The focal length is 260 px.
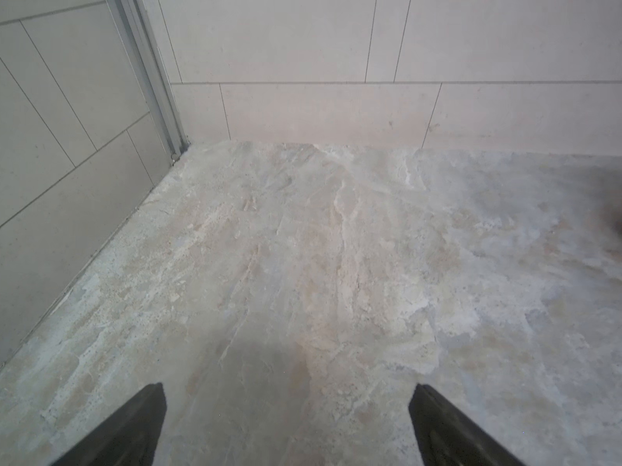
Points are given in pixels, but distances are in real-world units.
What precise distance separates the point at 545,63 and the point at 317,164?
0.944ft

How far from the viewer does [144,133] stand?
38.5cm

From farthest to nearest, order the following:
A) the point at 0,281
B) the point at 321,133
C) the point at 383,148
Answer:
the point at 321,133 → the point at 383,148 → the point at 0,281

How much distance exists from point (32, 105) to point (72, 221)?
0.115m

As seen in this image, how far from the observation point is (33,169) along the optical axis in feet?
0.803

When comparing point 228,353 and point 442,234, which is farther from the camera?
point 442,234

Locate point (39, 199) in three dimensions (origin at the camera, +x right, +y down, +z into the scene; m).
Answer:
(-0.283, -0.033, 0.249)

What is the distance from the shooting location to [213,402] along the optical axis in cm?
16.5

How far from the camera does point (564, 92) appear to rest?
367 mm

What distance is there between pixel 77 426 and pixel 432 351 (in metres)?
0.247

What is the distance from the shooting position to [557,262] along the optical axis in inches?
10.02

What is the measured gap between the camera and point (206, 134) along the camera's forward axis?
44.5cm

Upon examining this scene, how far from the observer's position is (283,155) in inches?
15.33

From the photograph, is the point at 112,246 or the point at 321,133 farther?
the point at 321,133

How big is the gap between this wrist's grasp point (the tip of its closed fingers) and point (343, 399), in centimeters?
9.7

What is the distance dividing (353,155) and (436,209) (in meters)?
0.138

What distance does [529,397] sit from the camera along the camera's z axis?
0.576ft

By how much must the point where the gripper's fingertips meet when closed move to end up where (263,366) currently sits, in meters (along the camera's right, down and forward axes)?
(-0.025, 0.034, 0.092)

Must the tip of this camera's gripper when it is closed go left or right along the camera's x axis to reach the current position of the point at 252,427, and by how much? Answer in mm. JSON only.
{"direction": "left", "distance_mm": 27}

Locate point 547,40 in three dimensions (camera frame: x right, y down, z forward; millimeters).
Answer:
(266, -203, 339)

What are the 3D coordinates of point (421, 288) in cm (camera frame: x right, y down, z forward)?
(9.3, 4.6, 23.1)

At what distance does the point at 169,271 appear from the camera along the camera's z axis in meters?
0.240

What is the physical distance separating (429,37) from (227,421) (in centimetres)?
42.9

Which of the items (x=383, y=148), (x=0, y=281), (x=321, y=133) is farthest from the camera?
(x=321, y=133)

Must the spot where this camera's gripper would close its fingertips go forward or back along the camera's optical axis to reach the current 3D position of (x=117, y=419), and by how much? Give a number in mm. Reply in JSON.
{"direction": "back", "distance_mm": 23}

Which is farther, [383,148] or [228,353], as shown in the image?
[383,148]

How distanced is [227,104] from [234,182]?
14.9cm
